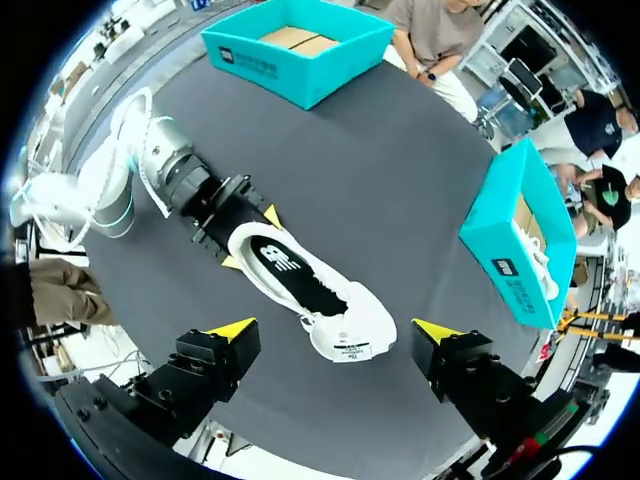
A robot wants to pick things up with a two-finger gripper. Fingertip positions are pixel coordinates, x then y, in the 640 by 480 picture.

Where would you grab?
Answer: [[287, 308], [335, 266]]

